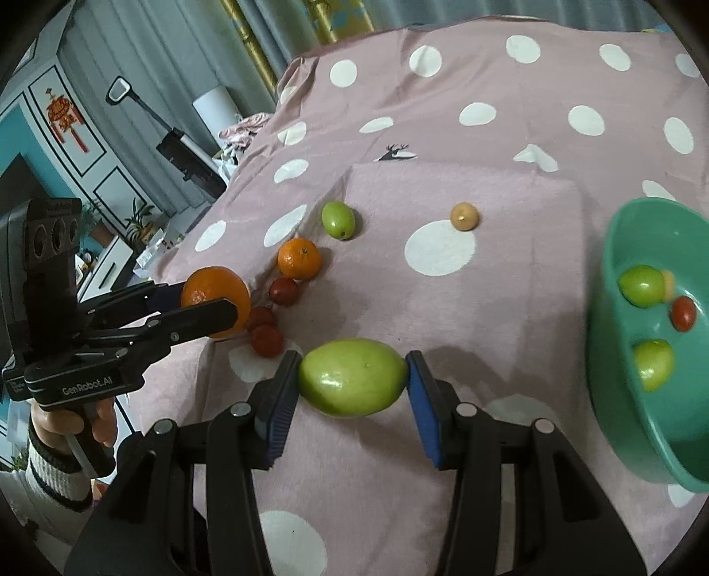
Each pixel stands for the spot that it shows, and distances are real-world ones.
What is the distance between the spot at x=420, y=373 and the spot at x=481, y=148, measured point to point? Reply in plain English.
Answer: Straight-line distance, the spot at x=420, y=373 to the spot at x=481, y=148: 0.349 metres.
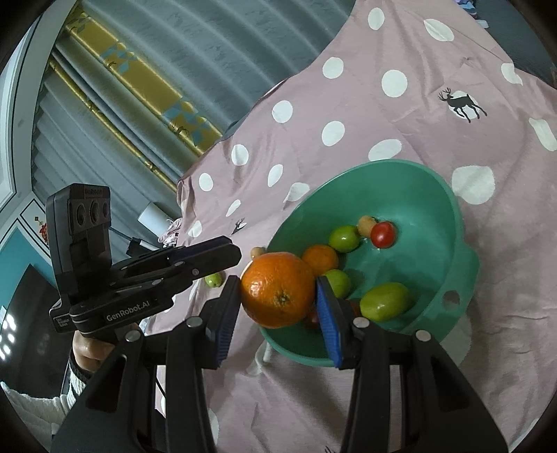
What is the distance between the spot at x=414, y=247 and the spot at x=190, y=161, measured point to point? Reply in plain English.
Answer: Straight-line distance, the spot at x=414, y=247 to the spot at x=190, y=161: 1.247 metres.
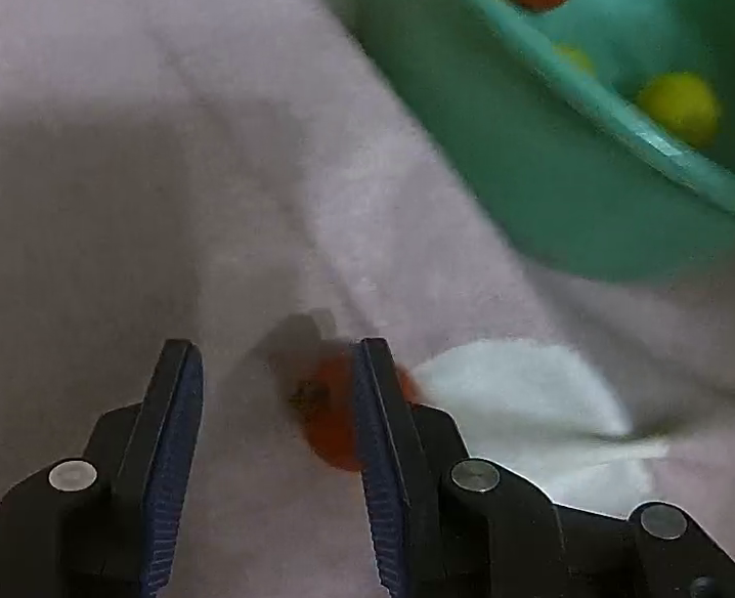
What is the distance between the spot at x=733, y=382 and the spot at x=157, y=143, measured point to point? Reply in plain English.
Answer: Straight-line distance, the spot at x=733, y=382 to the spot at x=157, y=143: 0.205 metres.
